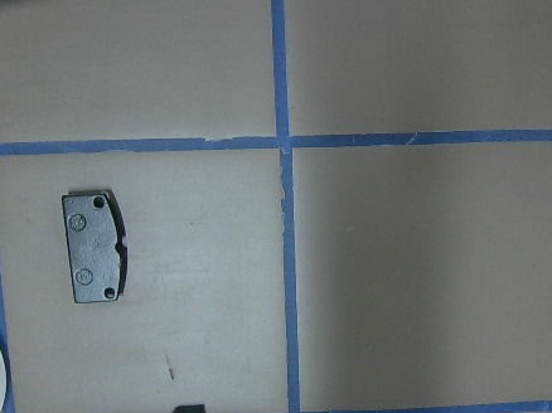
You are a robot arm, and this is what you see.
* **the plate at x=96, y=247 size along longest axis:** 9 centimetres
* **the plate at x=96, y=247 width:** 4 centimetres
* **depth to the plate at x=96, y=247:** 47 centimetres
